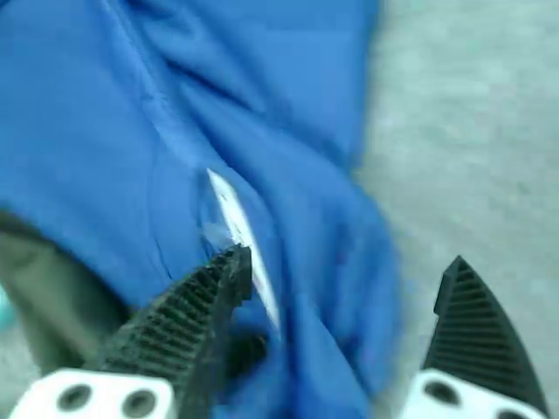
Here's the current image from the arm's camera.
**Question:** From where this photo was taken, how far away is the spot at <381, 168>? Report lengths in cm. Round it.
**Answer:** Its depth is about 18 centimeters.

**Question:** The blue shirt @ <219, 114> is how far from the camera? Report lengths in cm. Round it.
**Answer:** Roughly 17 centimeters.

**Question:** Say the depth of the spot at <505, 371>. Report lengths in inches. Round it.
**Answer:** Maybe 3 inches.

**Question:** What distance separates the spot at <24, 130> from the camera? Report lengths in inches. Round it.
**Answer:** Approximately 7 inches.

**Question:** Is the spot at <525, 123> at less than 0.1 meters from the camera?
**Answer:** No

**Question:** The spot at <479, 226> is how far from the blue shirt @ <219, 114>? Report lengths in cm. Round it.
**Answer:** Best guess: 13 centimeters.

